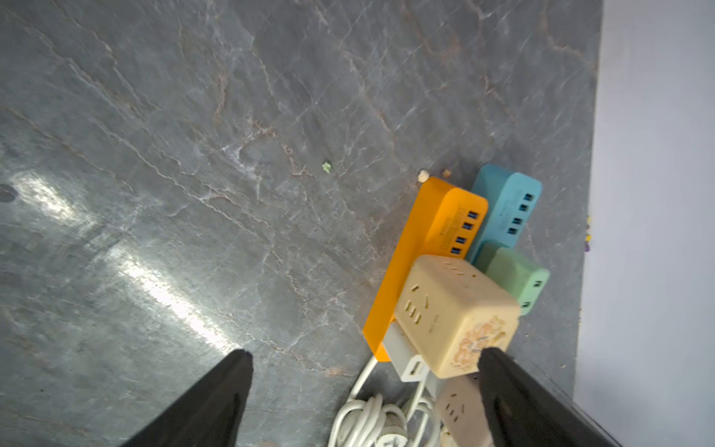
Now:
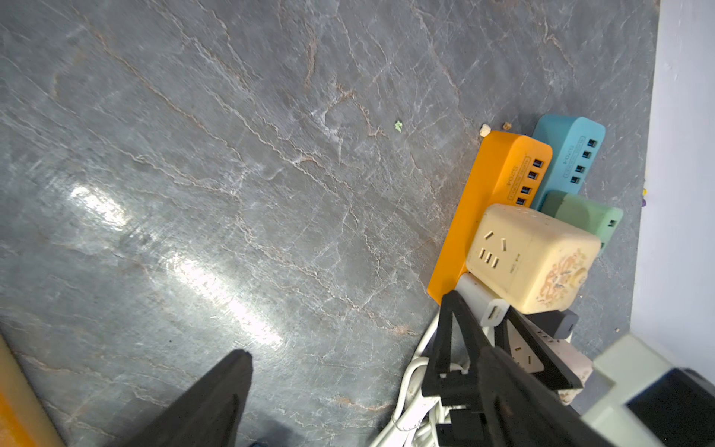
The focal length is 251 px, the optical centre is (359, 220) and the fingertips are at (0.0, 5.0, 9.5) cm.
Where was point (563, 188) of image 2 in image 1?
[500, 238]
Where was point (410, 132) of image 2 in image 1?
[340, 174]
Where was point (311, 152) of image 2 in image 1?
[222, 189]
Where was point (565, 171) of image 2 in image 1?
[501, 223]
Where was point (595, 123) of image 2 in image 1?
[531, 179]
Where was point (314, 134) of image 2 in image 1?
[227, 171]
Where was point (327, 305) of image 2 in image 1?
[246, 348]
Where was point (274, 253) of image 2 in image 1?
[178, 294]
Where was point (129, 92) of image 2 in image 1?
out of view
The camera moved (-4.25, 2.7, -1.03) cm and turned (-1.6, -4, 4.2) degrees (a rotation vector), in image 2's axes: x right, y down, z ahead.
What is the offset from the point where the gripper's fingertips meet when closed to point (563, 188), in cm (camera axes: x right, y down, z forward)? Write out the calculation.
Same point in image 1: (500, 238)
Lens distortion: small
With the camera's turn undone = (500, 238) rotated by (1.6, 4, -4.2) degrees = (525, 220)
Shift in x = 525 - 563 = -38 px
Pixels from centre = 525 - 359 = 166 px
Depth = (focal length × move right - pixels from centre × move ahead) / shift = (251 × (-4.25) - 166 × (-1.03)) / (-38) = (-1066.75 - (-170.98)) / (-38) = -895.77 / (-38) = 23.6 cm
Right of the camera ≈ 19.2 cm
Down from the camera ≈ -2.8 cm
From the fingertips = (right, down, depth) - fingertips = (19.2, -2.8, 23.6) - (0.0, 5.0, 9.5) = (19.2, -7.8, 14.1) cm
Between the fingers? no
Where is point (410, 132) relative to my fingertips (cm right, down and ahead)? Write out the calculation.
Same point in image 1: (340, 174)
Lens distortion: small
With the camera's turn undone = (340, 174) rotated by (1.6, 4, -4.2) degrees = (354, 168)
Shift in x = 354 - 410 = -56 px
Pixels from centre = 354 - 359 = -5 px
Depth = (focal length × move right - pixels from centre × move ahead) / shift = (251 × (-4.25) - (-5) × (-1.03)) / (-56) = (-1066.75 - 5.15) / (-56) = -1071.9 / (-56) = 19.1 cm
Right of the camera ≈ 3.9 cm
Down from the camera ≈ -6.2 cm
From the fingertips = (right, down, depth) - fingertips = (3.9, -6.2, 19.1) - (0.0, 5.0, 9.5) = (3.9, -11.2, 9.6) cm
Between the fingers? no
